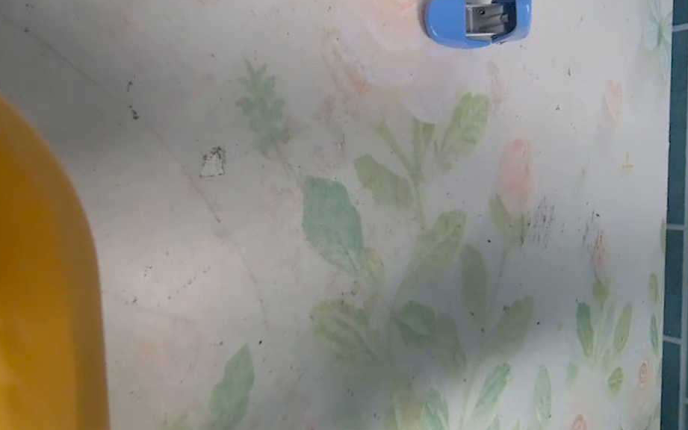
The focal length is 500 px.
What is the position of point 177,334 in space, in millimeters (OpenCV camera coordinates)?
(-61, 41, 189)

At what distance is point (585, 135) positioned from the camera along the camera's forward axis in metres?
0.41

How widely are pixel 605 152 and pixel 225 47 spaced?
0.38 meters

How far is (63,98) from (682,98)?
0.66m

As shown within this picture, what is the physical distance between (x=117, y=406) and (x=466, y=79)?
9.27 inches

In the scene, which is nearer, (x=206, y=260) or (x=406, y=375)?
(x=206, y=260)

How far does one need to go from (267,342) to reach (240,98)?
9.5 centimetres

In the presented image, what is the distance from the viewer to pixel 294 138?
0.22 m

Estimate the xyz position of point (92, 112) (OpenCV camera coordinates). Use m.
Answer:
(-0.082, -0.032, 0.162)

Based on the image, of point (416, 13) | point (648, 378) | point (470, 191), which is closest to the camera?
point (416, 13)

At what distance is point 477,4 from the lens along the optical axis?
299mm

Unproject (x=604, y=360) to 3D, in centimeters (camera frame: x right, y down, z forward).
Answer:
(23.6, 12.2, 46.6)

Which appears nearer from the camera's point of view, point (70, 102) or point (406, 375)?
point (70, 102)

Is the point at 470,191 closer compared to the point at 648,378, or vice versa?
the point at 470,191

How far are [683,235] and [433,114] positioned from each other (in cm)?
48.4

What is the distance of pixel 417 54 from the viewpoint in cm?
26.6

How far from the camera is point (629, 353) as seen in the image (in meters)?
0.51

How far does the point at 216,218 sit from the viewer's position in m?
0.20

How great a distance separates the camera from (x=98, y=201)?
16.6 centimetres

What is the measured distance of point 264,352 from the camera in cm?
21.6

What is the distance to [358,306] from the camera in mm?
251

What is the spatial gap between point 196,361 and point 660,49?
1.850 feet

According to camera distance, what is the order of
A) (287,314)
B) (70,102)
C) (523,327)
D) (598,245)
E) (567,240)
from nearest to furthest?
(70,102) → (287,314) → (523,327) → (567,240) → (598,245)
